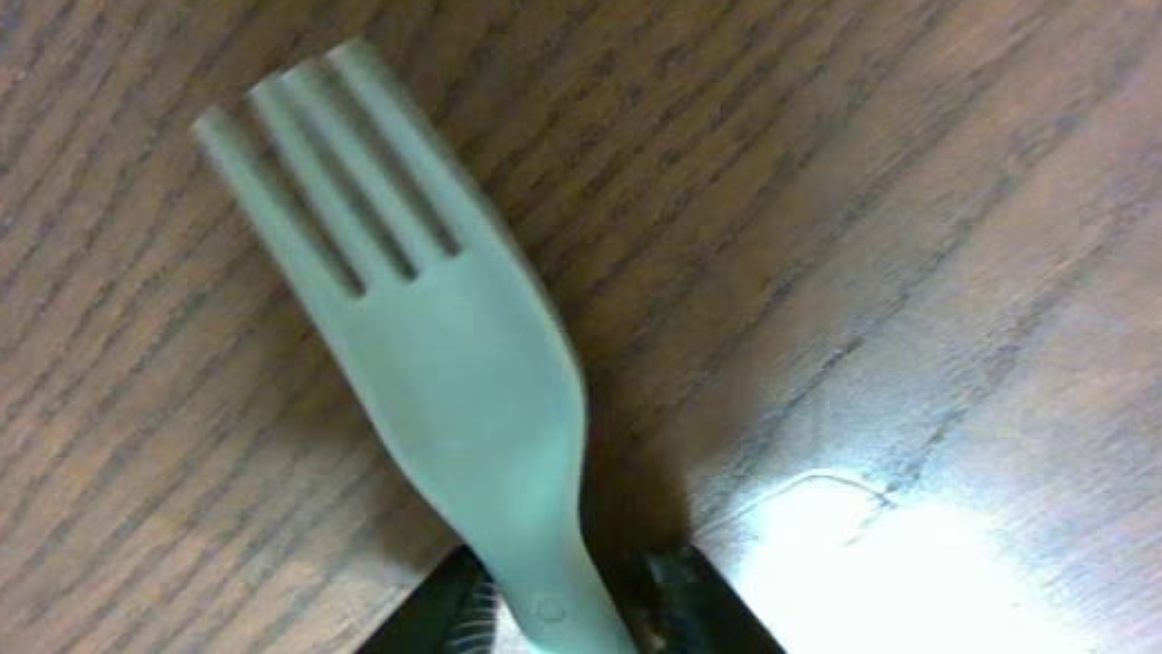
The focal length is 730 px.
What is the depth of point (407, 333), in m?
0.08
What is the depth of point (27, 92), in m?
0.08
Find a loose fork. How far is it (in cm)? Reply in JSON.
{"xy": [433, 364], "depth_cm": 8.2}
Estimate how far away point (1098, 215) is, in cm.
7.7
